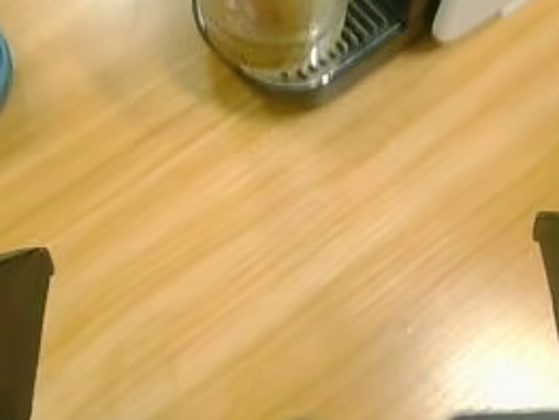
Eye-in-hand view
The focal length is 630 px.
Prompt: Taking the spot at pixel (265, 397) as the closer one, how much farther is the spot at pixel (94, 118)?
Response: 2 inches.

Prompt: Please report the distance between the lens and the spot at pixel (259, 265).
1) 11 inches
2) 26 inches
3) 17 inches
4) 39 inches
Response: 1

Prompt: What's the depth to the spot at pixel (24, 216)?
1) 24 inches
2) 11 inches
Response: 2

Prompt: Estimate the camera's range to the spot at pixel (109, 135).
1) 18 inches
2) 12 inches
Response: 2

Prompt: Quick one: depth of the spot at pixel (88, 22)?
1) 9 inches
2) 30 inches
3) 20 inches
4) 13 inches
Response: 4

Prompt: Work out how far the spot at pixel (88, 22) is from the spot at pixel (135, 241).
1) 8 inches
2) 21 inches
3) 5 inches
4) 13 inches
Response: 3

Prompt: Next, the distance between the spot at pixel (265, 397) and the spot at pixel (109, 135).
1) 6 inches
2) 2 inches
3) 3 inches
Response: 1

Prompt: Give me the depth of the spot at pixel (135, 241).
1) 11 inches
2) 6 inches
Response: 1

